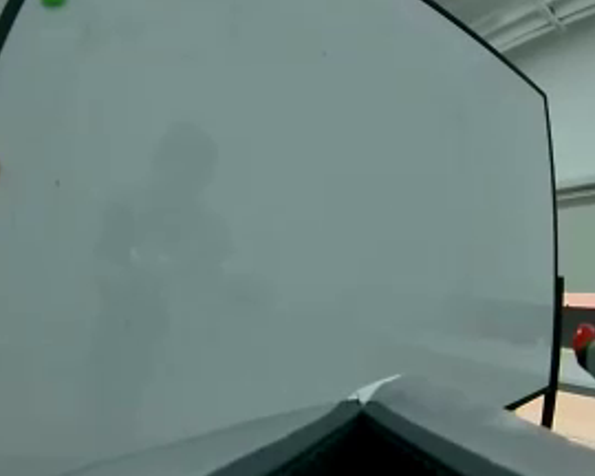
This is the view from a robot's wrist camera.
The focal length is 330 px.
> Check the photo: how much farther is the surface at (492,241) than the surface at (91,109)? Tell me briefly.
Just about 27.8 centimeters.
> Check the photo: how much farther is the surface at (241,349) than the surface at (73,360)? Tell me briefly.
Just about 7.5 centimeters.
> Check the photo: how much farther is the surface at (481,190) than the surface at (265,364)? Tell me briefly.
Just about 21.1 centimeters.
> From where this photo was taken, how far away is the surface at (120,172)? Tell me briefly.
Approximately 34.4 centimeters.
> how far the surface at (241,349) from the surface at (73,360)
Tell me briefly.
roughly 18.2 centimeters
